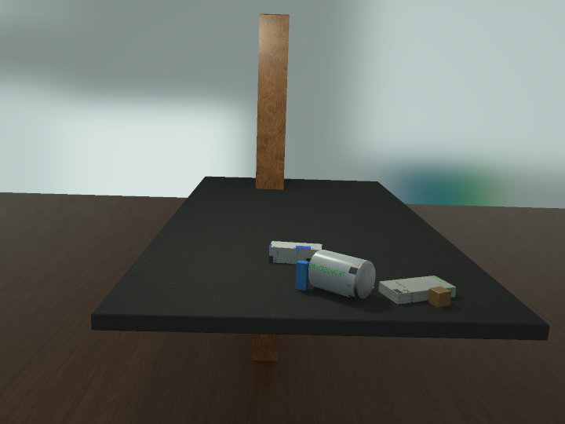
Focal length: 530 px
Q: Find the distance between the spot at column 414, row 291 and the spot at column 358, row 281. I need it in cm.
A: 11
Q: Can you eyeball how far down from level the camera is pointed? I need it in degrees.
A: 13
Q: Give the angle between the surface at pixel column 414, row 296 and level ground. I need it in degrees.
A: 89
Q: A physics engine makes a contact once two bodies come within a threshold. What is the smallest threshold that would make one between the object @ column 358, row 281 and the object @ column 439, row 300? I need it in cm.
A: 10
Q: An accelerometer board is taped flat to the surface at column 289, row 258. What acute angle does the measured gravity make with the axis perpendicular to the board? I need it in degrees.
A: 90
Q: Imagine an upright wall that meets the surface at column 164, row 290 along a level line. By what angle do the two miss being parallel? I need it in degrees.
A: 90
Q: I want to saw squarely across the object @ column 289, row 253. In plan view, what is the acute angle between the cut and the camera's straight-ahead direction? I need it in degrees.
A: 6
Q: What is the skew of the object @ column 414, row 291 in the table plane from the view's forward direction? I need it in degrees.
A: 69
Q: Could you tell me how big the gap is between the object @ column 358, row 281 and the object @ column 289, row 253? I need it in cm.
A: 10
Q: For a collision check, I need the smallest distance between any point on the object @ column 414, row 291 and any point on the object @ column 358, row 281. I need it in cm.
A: 2
